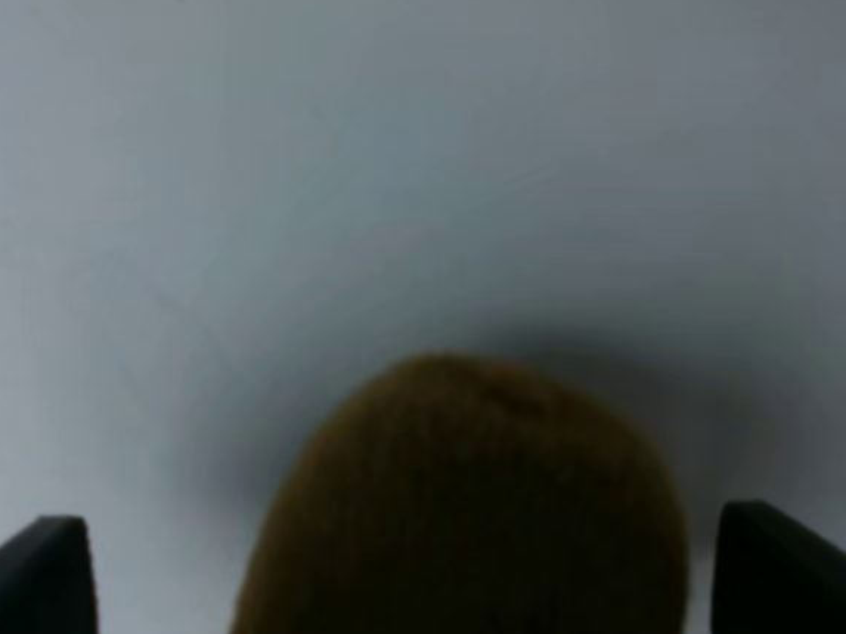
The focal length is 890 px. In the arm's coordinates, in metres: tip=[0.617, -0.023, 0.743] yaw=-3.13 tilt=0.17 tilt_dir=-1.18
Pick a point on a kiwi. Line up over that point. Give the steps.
Kiwi: pixel (470, 531)
Spot straight below the gripper: (405, 558)
Error right in the image ≈ 0.008 m
Error up in the image ≈ 0.010 m
Image right, in the arm's axes = (cos(yaw), sin(yaw)) = (cos(-3.13), sin(-3.13)) = (-1.000, -0.012)
Image up, in the arm's axes = (-sin(yaw), cos(yaw)) = (0.012, -1.000)
Move = error right × image right + error up × image up = 0.008 × (-1.000, -0.012) + 0.010 × (0.012, -1.000) = (-0.008, -0.010) m
New position = tip + move = (0.617, -0.023) + (-0.008, -0.010) = (0.609, -0.033) m
Distance to move = √((-0.008)² + (-0.010)²) = 0.013 m
Lined up before the move (within 0.02 m)? 0.013 < 0.02, so yes
